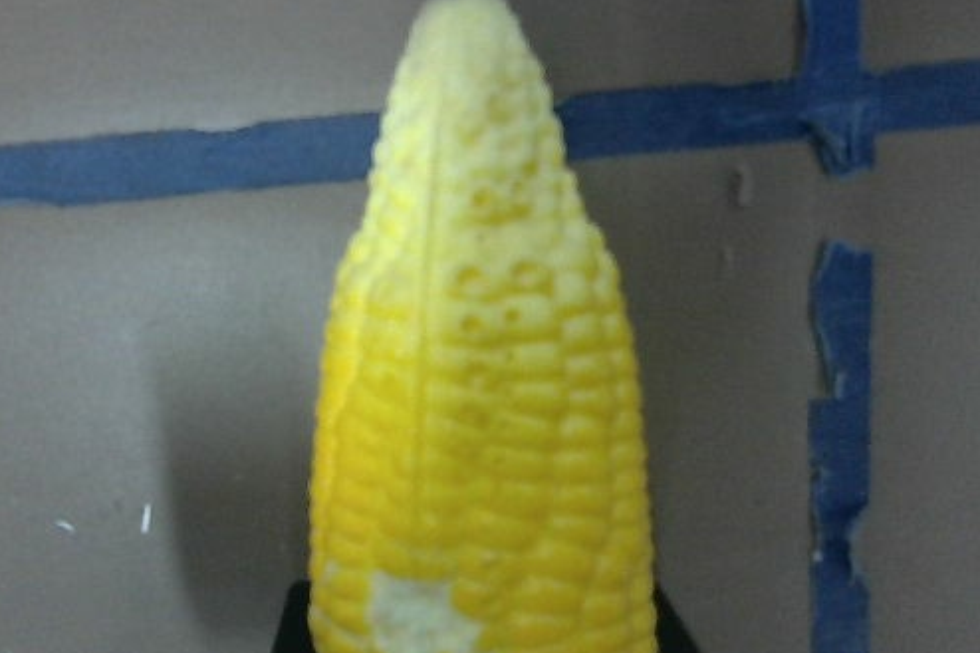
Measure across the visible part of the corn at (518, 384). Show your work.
Real size ≈ 4.1 cm
Edges: (320, 384), (639, 384)
Size in the image = 639 - 320 = 319 px
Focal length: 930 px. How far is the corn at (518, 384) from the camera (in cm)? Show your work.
Depth = focal length * real size / size in the image = 930 * 4.1 / 319 = 12.0 cm
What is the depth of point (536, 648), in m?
0.11
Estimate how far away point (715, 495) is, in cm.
16.2
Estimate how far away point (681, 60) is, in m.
0.14
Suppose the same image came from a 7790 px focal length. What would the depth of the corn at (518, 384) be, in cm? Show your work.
Depth = focal length * real size / size in the image = 7790 * 4.1 / 319 = 100.1 cm
